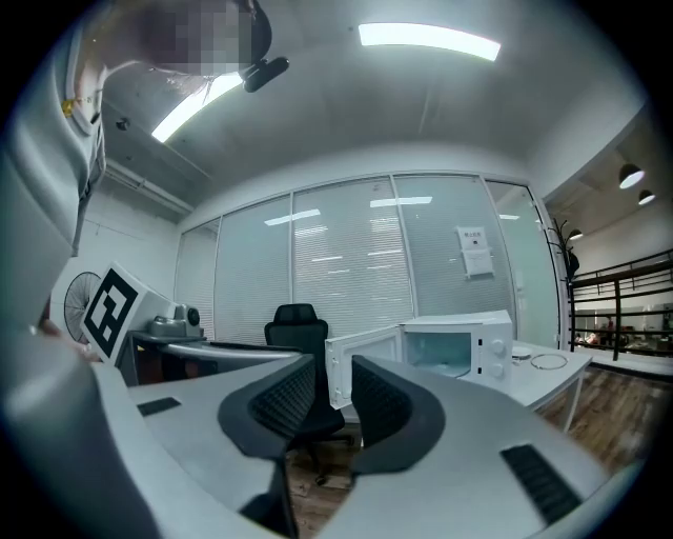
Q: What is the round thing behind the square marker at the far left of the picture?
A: It looks like a fan with a round wire guard.
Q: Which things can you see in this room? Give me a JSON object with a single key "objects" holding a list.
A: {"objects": ["gripper jaws", "microwave", "office chair", "white table", "black and white square marker", "fan", "glass partition with blinds", "papers on the glass", "ceiling lights", "hanging lamps", "railing", "wooden floor"]}
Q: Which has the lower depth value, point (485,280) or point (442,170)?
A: point (485,280)
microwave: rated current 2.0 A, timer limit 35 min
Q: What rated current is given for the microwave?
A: The microwave's rated current is given as 2.0 A.
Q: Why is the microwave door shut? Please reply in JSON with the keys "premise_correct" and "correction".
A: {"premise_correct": false, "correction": "The microwave door isn't shut; it is swung wide open."}
